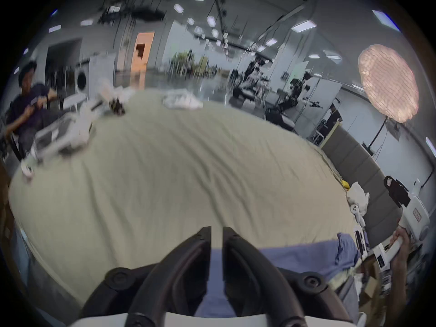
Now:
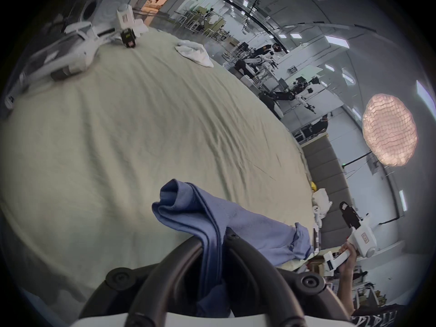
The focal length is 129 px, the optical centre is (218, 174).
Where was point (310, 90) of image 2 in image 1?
[308, 87]
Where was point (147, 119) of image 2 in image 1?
[138, 176]
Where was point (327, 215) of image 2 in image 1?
[368, 209]
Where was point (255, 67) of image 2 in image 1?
[252, 89]
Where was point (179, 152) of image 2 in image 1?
[169, 199]
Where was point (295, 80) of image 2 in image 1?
[290, 84]
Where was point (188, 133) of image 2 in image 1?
[177, 179]
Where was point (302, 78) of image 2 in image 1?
[295, 79]
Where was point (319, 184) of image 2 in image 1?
[350, 179]
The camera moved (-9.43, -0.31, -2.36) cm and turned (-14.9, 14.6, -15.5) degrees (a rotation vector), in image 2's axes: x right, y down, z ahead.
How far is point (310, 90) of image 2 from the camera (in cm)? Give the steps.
In image 1: (308, 87)
Lens distortion: too large to triangulate
Estimated depth ≈ 171.2 cm
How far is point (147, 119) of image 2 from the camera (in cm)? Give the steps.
In image 1: (138, 176)
Lens distortion: too large to triangulate
Estimated depth ≈ 23.0 cm
